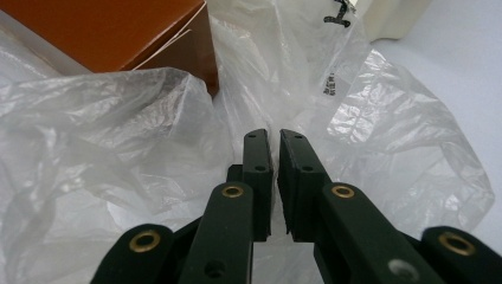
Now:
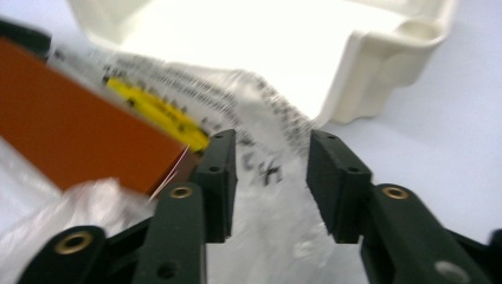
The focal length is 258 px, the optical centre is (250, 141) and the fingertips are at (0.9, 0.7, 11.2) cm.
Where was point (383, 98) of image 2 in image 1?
[412, 20]
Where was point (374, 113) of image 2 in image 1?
[401, 35]
